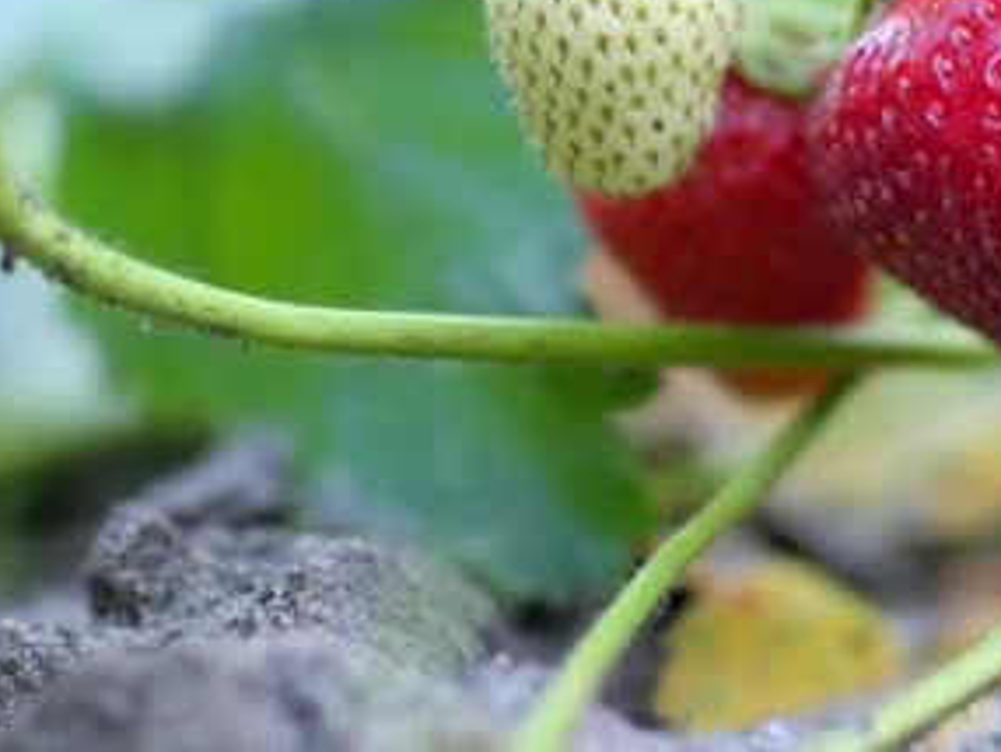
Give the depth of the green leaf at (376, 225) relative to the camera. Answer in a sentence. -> It's about 44.1 centimeters away.
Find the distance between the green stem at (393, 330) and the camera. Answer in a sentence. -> I'd estimate 33.5 centimeters.
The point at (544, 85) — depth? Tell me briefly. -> Approximately 33.5 centimeters.
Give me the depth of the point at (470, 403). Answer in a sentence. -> The depth is 40.7 centimeters.
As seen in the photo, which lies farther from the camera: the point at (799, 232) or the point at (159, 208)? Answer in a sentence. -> The point at (159, 208) sits farther back.
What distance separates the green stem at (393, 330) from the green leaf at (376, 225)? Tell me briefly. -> Estimated: 10.8 centimeters.
